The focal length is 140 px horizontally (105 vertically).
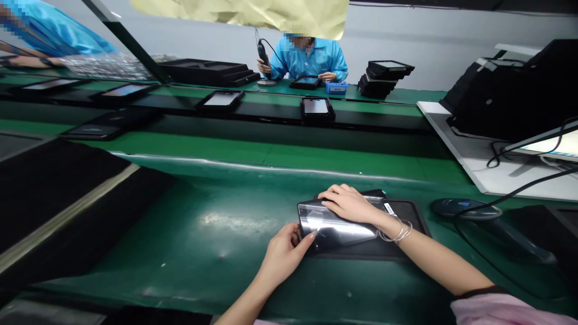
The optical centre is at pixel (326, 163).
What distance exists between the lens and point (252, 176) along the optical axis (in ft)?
1.31

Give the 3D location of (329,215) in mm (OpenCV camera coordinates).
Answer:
(7, 150, 310)

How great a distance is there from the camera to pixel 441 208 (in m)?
0.34

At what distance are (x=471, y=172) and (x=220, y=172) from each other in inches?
29.50

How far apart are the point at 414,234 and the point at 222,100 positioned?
0.98 meters

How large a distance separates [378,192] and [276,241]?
0.841ft

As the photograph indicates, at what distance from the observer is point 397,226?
9.90 inches

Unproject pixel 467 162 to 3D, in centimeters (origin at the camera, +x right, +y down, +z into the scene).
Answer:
(46.3, 0.0, 47.0)

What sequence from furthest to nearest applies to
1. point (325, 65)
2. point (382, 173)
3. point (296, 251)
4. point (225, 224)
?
point (325, 65) > point (382, 173) > point (225, 224) > point (296, 251)

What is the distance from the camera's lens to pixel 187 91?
0.77 meters

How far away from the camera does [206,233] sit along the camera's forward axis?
0.31 meters

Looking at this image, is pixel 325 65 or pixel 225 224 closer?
pixel 225 224

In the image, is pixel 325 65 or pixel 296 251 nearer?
pixel 296 251

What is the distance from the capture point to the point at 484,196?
40.0 centimetres

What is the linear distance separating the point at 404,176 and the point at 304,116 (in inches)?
19.92

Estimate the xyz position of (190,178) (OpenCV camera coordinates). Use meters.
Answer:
(-0.363, 0.054, 0.383)

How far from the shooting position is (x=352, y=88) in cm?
97.9

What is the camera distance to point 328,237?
287 mm

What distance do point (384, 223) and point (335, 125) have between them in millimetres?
514

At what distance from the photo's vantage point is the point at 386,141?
569 millimetres

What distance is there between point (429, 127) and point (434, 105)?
24.2 centimetres

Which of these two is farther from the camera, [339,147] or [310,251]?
[339,147]

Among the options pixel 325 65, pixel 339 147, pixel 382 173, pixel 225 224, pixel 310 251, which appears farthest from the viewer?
pixel 325 65
